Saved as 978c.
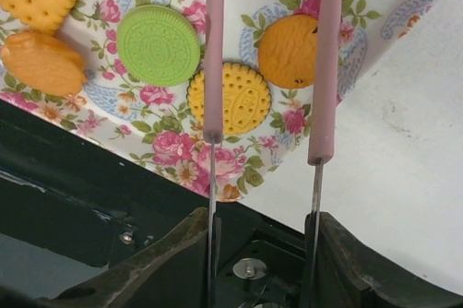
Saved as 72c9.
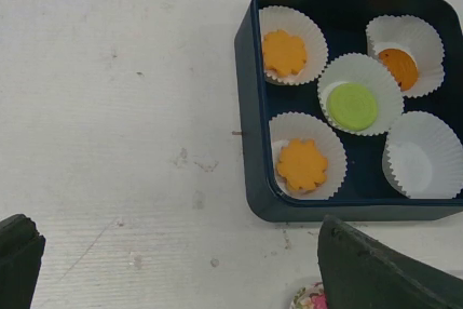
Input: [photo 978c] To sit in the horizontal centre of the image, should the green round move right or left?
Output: right
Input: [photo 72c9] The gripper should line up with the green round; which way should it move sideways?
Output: right
